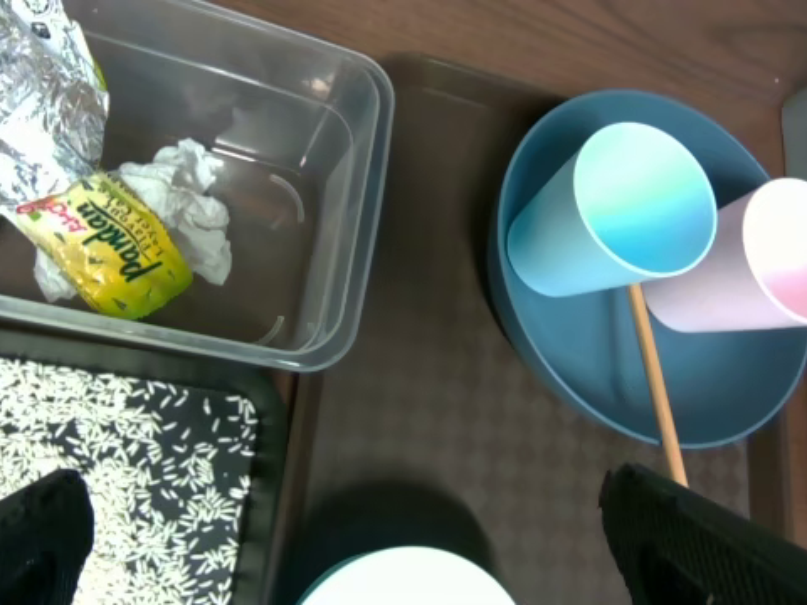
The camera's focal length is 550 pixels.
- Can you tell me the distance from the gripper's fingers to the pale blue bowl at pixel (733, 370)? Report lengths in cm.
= 31.9
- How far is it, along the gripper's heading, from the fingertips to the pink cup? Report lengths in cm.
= 20.0
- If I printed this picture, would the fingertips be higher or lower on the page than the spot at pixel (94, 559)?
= higher
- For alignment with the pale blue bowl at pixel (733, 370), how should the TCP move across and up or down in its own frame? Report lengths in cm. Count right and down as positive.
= [22.9, 10.3]
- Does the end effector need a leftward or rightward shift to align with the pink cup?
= right
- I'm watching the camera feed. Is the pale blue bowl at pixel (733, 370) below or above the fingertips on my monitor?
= above
